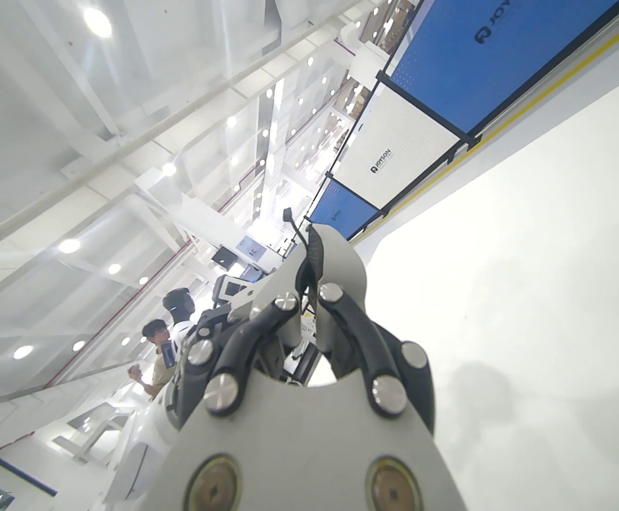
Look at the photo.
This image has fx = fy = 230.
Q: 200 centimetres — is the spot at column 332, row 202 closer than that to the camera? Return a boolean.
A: False
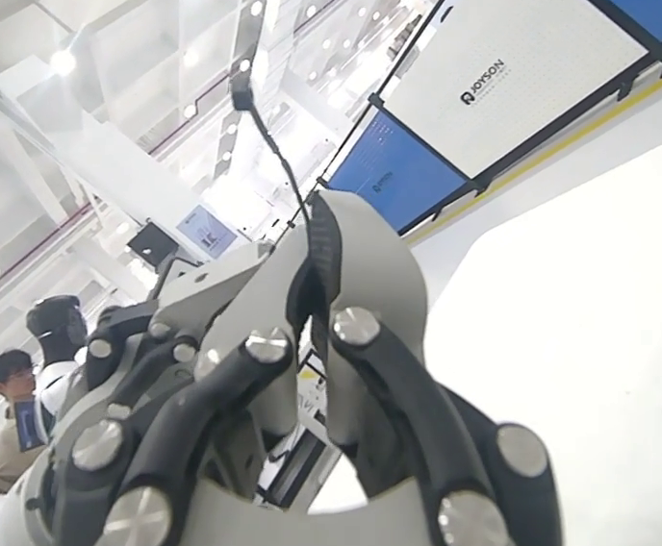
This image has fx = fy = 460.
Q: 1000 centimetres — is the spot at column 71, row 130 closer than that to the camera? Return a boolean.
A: True
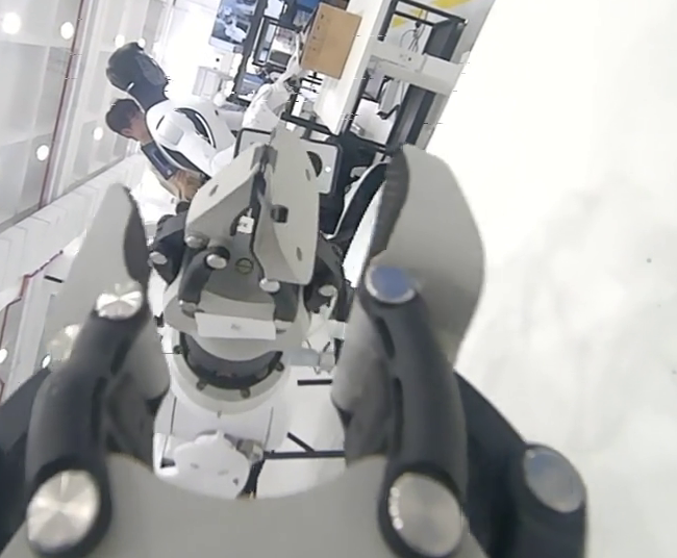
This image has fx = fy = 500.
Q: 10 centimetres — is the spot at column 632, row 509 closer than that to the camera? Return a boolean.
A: False
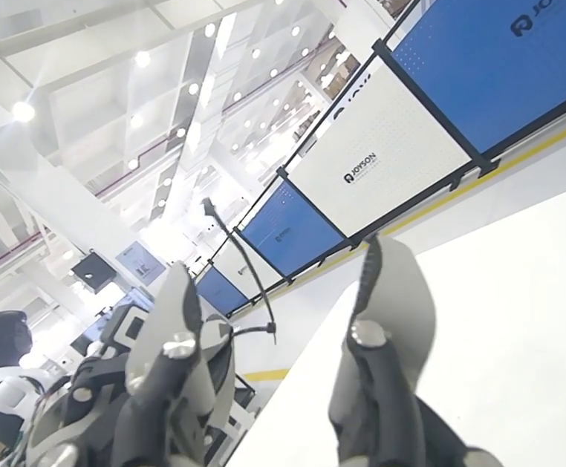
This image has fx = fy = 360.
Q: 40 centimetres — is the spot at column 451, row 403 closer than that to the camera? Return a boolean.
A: True
